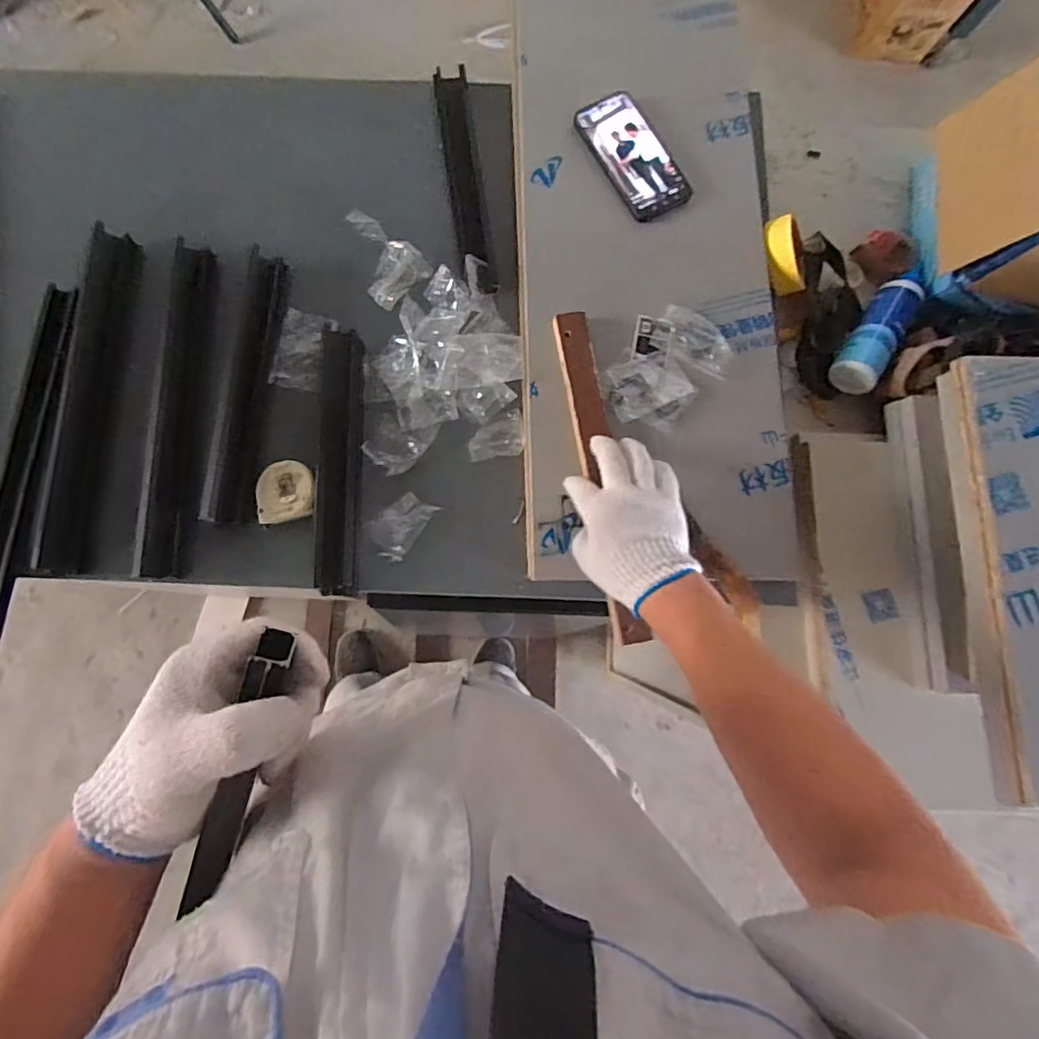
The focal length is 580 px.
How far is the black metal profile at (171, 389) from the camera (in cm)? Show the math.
Opposite edges: (199, 248), (155, 580)
Actual size parallel to the image plane ≈ 37.4 cm
Apparent size = √((199 - 155)² + (580 - 248)²) = 335 px
Distance = focal length × actual size / apparent size = 580 × 37.4 / 335 = 64.8 cm
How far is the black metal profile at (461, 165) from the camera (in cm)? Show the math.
Opposite edges: (450, 77), (481, 287)
Actual size parallel to the image plane ≈ 26.3 cm
Apparent size = √((481 - 450)² + (287 - 77)²) = 212 px
Distance = focal length × actual size / apparent size = 580 × 26.3 / 212 = 72.0 cm
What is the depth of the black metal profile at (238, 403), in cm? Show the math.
Opposite edges: (268, 256), (223, 526)
Actual size parallel to the image plane ≈ 31.7 cm
Apparent size = √((268 - 223)² + (526 - 256)²) = 274 px
Distance = focal length × actual size / apparent size = 580 × 31.7 / 274 = 67.1 cm
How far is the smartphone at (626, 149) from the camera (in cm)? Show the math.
Opposite edges: (595, 101), (669, 213)
Actual size parallel to the image plane ≈ 16.2 cm
Apparent size = √((669 - 595)² + (213 - 101)²) = 134 px
Distance = focal length × actual size / apparent size = 580 × 16.2 / 134 = 70.1 cm
